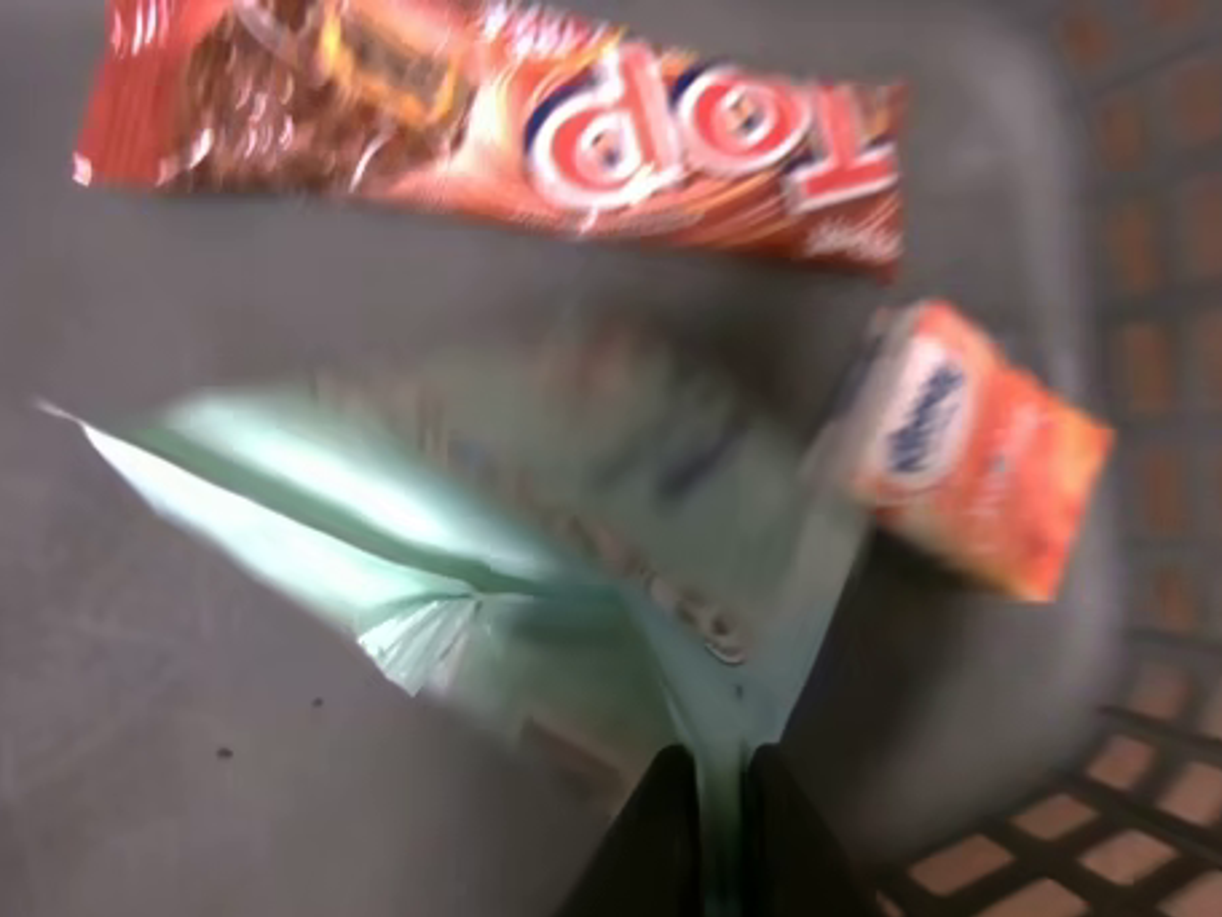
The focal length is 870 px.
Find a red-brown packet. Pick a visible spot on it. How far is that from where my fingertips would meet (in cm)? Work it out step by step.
Where the fingertips would meet: pixel (701, 792), depth ~ 9.5 cm
Red-brown packet: pixel (486, 108), depth ~ 17.2 cm
Forward = object depth - fingertip depth = 17.2 - 9.5 = 7.7 cm
Right of the fingertips ~ -4.3 cm
Down from the fingertips ~ -10.8 cm
Total distance = sqrt(forward**2 + right**2 + down**2) = sqrt(7.7**2 + (-4.3)**2 + (-10.8)**2) = 13.9 cm
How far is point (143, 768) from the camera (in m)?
0.161
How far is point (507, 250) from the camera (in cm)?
19.0
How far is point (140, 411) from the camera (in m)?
0.161
